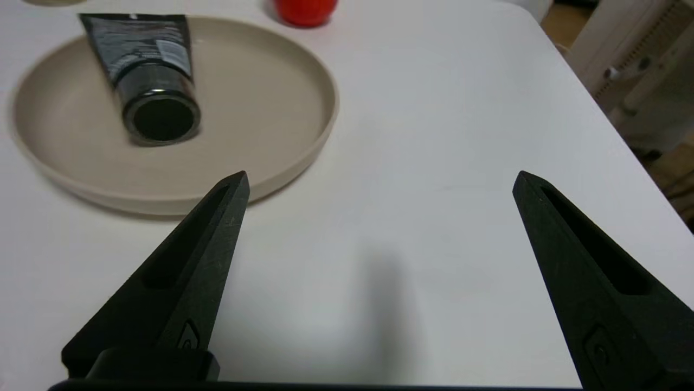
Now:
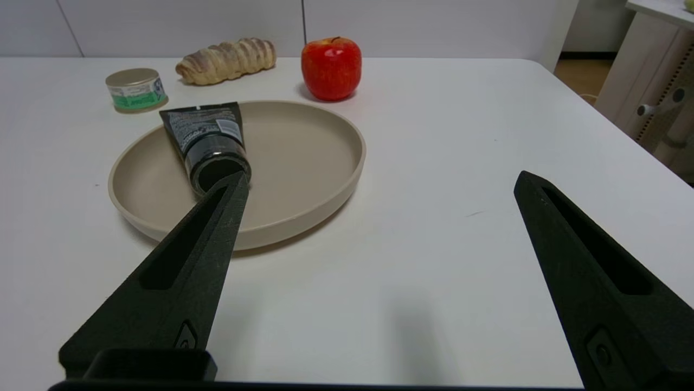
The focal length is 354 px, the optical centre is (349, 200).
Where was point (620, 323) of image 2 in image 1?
on the gripper
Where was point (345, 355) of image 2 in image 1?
[300, 344]
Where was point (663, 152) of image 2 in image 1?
[615, 117]
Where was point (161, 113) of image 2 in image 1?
[82, 17]
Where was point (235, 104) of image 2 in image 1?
[183, 18]
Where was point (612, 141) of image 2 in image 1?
[589, 116]
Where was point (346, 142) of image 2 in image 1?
[317, 87]
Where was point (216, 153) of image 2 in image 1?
[156, 90]
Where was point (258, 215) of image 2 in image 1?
[208, 169]
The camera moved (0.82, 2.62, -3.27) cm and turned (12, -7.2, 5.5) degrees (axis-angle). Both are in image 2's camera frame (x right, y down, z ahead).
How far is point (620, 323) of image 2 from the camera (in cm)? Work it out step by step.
Same point in image 1: it moves with the camera, so can't triangulate
Depth by eye ~ 7.4 cm
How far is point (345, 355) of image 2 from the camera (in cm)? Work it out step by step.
Same point in image 1: (300, 344)
Lens distortion: small
Corrected for the turn = (300, 344) rotated by (-12, 7.2, -5.5) degrees = (361, 441)
Parallax in y = 441 - 355 = 86 px
Pixels from centre = 441 - 200 = 241 px
Depth = (focal length * move down - pixels from centre * move ahead) / parallax = (354 * 2.62 - 241 * (-3.27)) / 86 = (927.48 - (-788.07)) / 86 = 1715.55 / 86 = 19.9 cm
